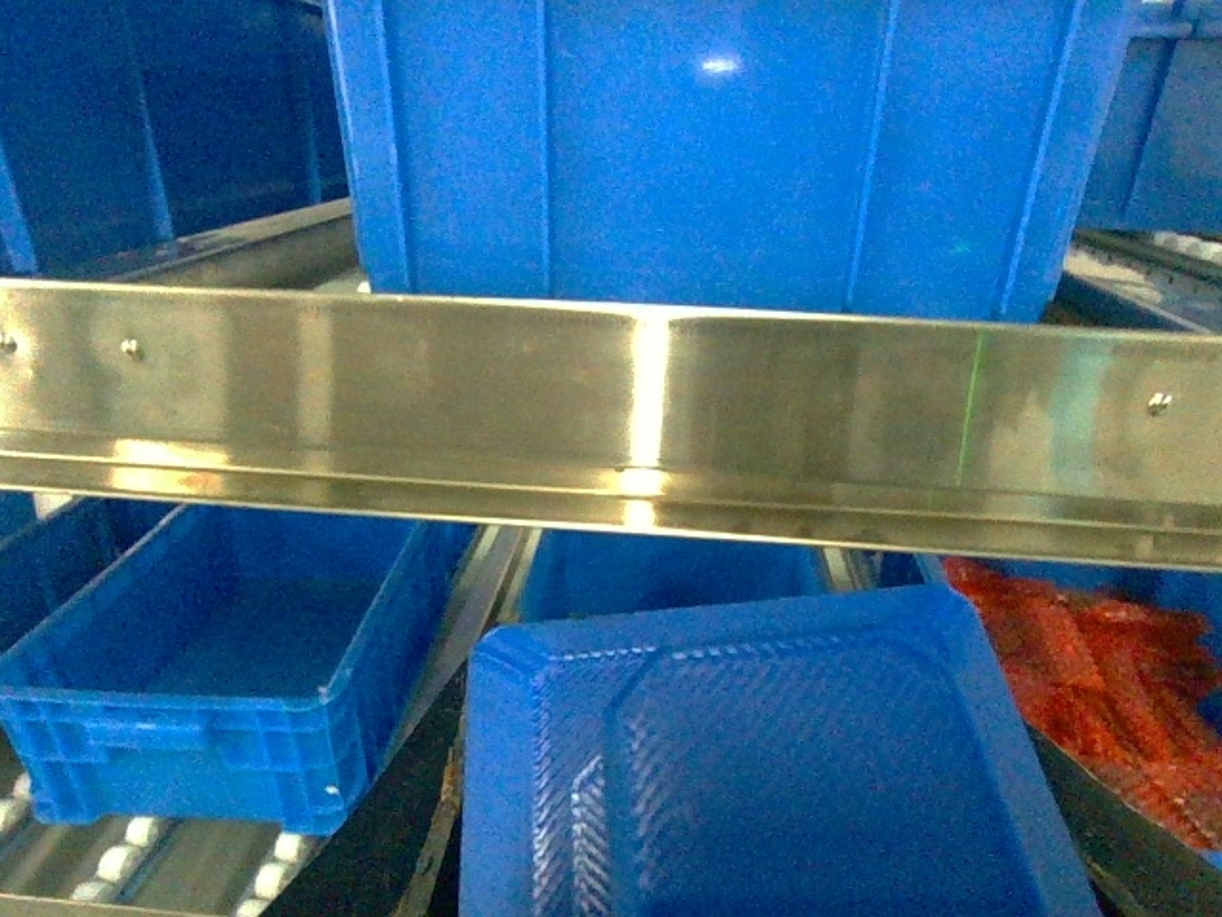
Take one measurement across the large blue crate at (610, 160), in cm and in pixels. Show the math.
True size ≈ 30.4 cm
Edges: (352, 160), (1089, 160)
Size in the image = 1089 - 352 = 737 px
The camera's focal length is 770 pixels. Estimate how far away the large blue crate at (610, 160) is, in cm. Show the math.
Depth = focal length × true size / size in the image = 770 × 30.4 / 737 = 31.8 cm
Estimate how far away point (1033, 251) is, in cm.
32.1
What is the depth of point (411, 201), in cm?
33.7
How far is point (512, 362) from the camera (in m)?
0.302
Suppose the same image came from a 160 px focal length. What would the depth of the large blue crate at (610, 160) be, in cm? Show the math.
Depth = focal length × true size / size in the image = 160 × 30.4 / 737 = 6.6 cm
